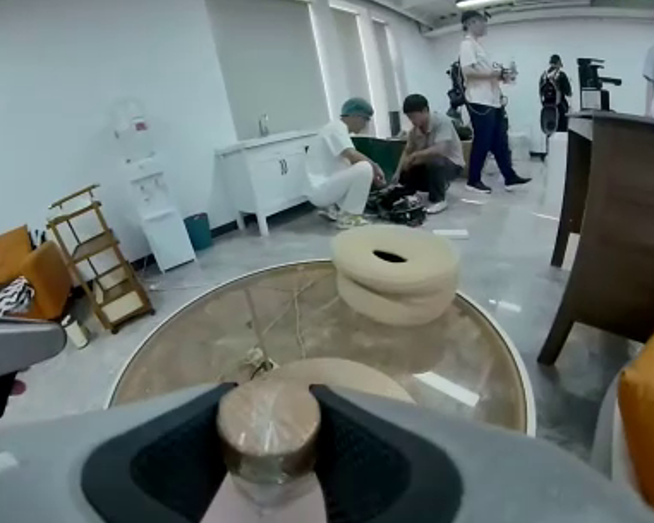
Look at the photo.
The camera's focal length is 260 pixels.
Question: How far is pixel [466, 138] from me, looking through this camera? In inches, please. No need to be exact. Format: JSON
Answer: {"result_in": 116}

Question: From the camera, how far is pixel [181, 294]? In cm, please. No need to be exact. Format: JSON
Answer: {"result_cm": 138}

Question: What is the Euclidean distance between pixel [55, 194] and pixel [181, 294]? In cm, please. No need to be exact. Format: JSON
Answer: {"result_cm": 126}

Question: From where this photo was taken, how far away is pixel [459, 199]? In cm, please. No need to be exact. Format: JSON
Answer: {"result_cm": 231}

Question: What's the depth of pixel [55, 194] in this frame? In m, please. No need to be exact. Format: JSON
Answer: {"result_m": 1.20}

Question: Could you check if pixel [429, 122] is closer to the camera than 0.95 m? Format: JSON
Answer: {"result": false}

